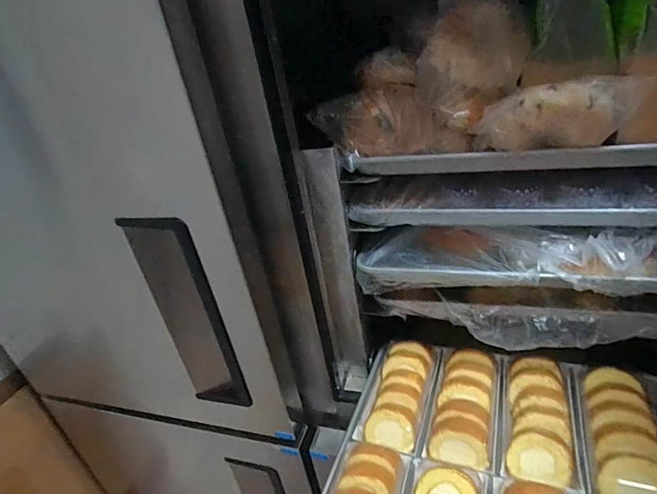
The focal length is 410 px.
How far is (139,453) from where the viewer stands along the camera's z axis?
112.4 centimetres

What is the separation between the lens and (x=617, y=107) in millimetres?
376

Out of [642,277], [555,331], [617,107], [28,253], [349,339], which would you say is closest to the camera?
[617,107]

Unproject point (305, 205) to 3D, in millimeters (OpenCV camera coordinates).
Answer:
(-28, -51, 510)

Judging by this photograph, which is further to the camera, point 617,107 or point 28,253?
point 28,253

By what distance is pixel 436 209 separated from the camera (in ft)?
1.637

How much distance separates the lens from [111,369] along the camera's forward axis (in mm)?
1065

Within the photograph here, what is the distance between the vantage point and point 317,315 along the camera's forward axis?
599 mm

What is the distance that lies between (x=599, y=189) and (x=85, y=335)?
108.7cm

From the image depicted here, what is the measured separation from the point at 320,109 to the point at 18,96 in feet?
2.428

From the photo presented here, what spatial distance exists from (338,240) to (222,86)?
0.232m

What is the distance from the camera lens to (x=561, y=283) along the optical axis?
1.527 feet

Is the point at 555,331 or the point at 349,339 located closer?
the point at 555,331

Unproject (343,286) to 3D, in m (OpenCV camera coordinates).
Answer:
(0.023, 0.058, 0.603)

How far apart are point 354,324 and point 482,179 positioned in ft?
0.920

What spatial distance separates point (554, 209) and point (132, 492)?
123.8cm

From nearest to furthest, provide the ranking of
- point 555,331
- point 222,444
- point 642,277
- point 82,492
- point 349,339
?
1. point 642,277
2. point 555,331
3. point 349,339
4. point 82,492
5. point 222,444

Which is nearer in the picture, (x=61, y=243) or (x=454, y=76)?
(x=454, y=76)

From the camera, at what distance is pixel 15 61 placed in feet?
2.807

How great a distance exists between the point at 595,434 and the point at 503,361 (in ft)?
0.487

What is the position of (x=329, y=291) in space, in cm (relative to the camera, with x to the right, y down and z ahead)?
(0.2, 6.5, 59.7)

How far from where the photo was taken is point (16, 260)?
33.52 inches

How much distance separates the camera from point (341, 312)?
2.030 ft
